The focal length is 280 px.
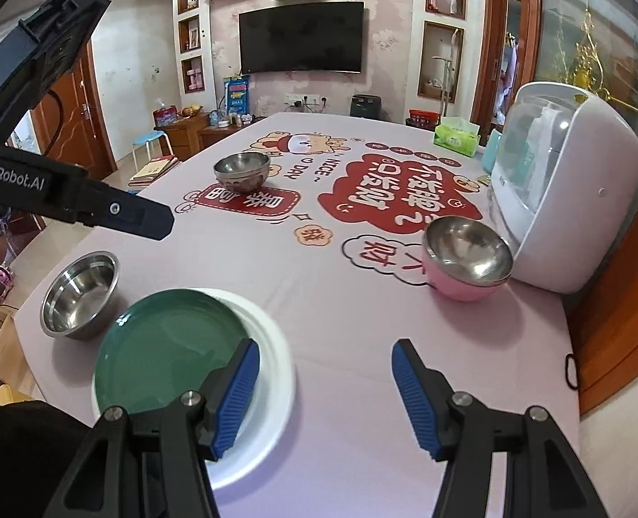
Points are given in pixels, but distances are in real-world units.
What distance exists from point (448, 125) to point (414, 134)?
0.428 ft

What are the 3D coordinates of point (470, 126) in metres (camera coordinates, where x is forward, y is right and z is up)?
(0.684, 0.452, 0.405)

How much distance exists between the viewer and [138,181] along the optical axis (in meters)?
1.077

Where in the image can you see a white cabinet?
(566, 195)

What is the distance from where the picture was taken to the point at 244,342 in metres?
0.114

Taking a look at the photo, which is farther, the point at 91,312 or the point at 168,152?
the point at 168,152

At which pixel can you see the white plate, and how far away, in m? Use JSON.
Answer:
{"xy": [274, 368], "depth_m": 0.239}

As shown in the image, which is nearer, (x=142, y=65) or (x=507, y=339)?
(x=507, y=339)

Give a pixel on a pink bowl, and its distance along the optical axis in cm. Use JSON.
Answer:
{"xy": [468, 261], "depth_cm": 31.9}

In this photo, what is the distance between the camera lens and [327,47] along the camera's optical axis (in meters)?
1.714

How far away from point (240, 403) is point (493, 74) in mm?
1748

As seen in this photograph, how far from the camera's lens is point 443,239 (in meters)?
0.331

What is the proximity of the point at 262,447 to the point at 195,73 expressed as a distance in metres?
3.056

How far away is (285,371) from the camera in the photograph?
23.5cm

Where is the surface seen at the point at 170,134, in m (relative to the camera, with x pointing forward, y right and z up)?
(2.190, -1.403, 1.185)

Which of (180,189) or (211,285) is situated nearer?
(211,285)

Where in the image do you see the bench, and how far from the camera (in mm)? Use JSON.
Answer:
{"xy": [347, 322], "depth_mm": 299}

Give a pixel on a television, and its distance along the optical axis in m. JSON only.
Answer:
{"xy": [302, 38], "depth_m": 1.712}

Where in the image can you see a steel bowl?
(81,295)

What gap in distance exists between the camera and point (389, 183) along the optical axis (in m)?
0.543

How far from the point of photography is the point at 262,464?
0.608 feet

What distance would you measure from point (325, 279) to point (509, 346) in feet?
0.806

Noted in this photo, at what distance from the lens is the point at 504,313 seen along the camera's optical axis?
29.9cm
